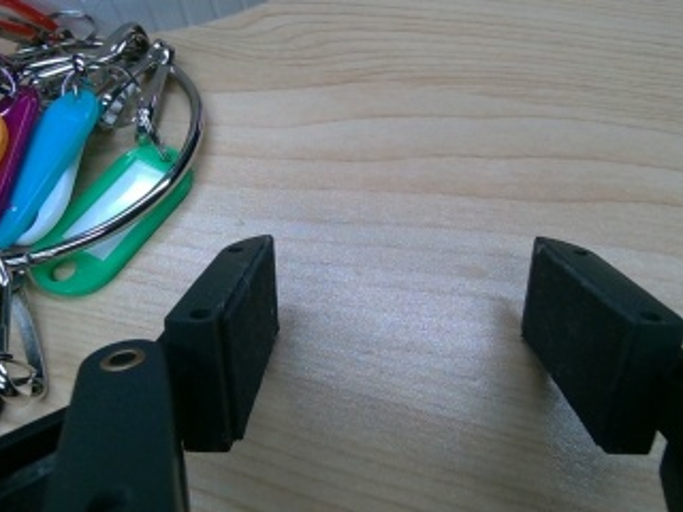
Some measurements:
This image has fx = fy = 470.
Of the point at [293, 385] and the point at [545, 163], which sits deeper in the scene? the point at [545, 163]
quick check: the point at [359, 406] or the point at [319, 24] closer to cam? the point at [359, 406]
Distance, the key tags at [43, 161] to the point at [359, 406]? 9.8 cm
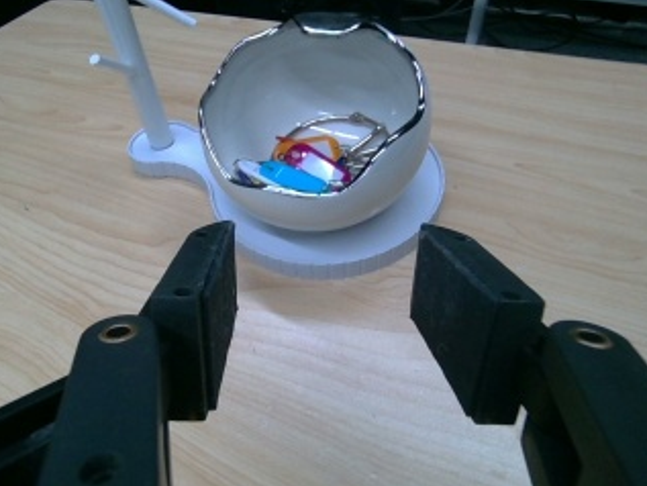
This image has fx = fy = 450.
Of the point at [427, 413] and the point at [278, 84], which sits deeper in the scene? the point at [278, 84]
quick check: the point at [456, 31] or the bowl at [317, 129] closer to cam? the bowl at [317, 129]
Distance, the point at [427, 413] to the bowl at [317, 129]? 20.2 cm
